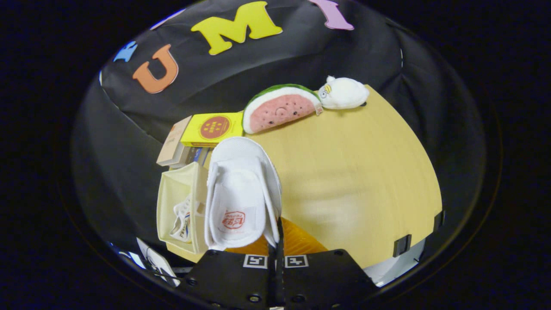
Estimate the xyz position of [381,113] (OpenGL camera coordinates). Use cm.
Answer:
(41.6, 20.8, -42.5)

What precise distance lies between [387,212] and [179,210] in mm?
612

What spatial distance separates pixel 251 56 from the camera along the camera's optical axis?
0.461m

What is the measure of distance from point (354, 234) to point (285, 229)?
26.5 cm

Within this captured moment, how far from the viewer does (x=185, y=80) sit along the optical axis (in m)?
0.486

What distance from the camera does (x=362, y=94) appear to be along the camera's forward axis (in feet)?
1.233

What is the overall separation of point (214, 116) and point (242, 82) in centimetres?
25.2

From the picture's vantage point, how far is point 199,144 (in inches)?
19.15

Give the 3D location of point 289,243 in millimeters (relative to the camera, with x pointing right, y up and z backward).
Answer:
(8, -79, -91)

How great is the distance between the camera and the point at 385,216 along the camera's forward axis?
250 millimetres

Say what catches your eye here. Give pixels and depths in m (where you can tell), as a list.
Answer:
- white shoe (241, 193)
- wooden table (353, 180): 0.340 m
- brown carton (174, 142): 0.503 m
- open cream storage box (170, 193): 0.345 m
- yellow carton (213, 128): 0.507 m
- white plush (342, 93): 0.394 m

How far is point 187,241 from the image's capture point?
0.272 meters

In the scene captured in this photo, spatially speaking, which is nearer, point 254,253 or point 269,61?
point 254,253

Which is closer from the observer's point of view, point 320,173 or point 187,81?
point 320,173

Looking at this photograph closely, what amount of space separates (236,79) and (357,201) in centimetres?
76.3

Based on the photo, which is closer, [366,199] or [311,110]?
[366,199]

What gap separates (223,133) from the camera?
0.501 m

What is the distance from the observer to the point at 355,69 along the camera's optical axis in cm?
53.1
